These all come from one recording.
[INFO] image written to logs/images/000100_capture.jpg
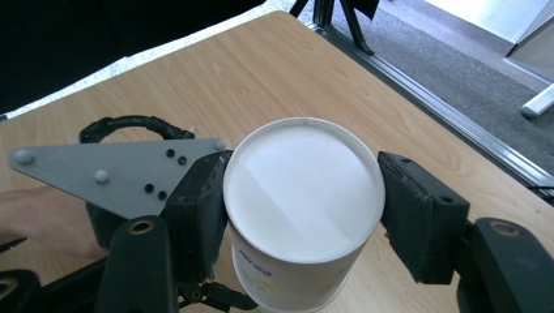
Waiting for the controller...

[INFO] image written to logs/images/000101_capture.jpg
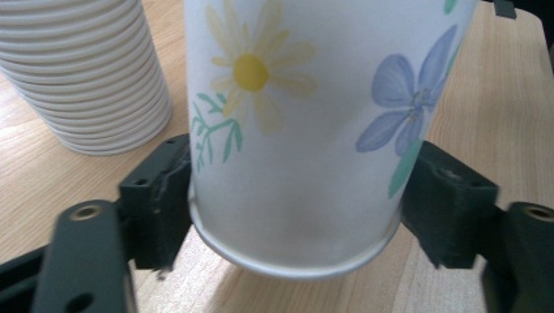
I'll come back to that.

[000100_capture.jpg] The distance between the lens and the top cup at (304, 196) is 85 mm.
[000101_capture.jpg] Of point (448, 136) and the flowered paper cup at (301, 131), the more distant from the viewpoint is point (448, 136).
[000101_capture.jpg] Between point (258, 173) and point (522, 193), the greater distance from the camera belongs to point (522, 193).
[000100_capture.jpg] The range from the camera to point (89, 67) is 1159 mm.
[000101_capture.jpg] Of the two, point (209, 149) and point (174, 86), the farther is point (174, 86).
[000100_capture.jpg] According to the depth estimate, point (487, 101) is 1285 mm from the camera.
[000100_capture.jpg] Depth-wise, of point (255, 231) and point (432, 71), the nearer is point (255, 231).
